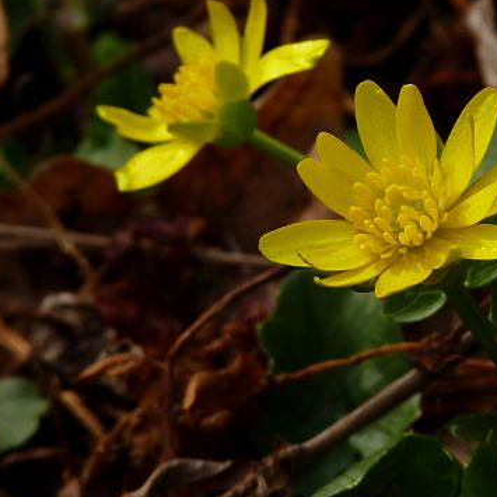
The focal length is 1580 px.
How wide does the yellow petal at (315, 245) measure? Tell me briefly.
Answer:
About 0.5 centimeters across.
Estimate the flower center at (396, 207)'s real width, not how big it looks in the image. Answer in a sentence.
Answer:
I'd say 1.2 centimeters.
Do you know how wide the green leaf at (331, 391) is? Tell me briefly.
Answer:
Somewhere near 1.6 centimeters.
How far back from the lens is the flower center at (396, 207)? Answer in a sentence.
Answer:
The depth is 16.1 centimeters.
